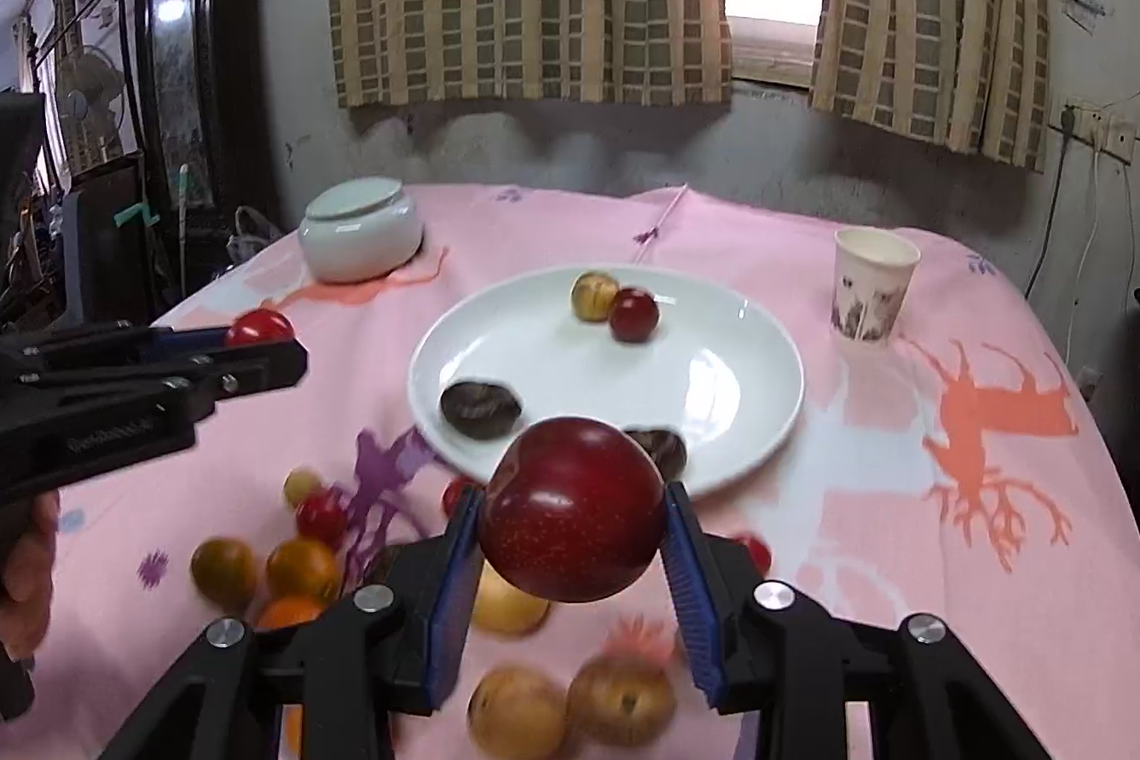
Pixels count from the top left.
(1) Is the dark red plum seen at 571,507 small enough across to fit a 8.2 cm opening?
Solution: yep
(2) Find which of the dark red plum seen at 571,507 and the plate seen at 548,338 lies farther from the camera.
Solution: the plate
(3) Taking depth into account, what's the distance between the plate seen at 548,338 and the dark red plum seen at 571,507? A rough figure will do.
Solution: 31 cm
